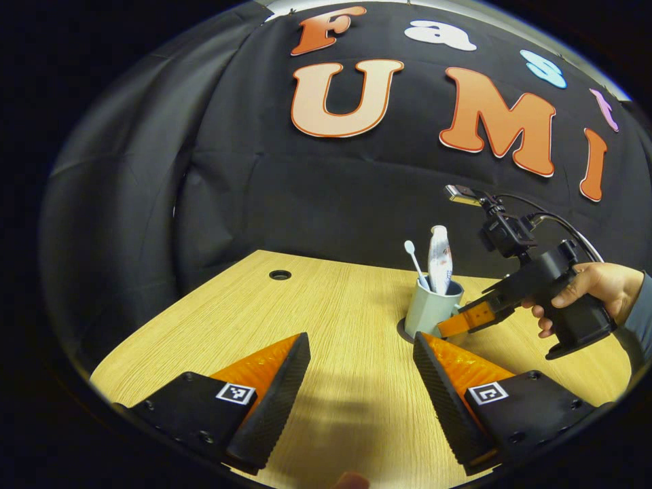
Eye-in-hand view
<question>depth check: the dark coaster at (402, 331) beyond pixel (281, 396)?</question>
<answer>Yes.</answer>
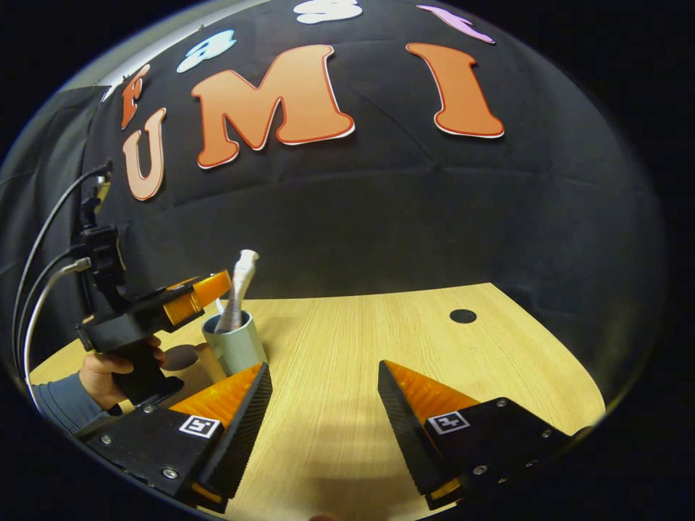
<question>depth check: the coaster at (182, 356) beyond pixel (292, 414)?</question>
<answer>Yes.</answer>
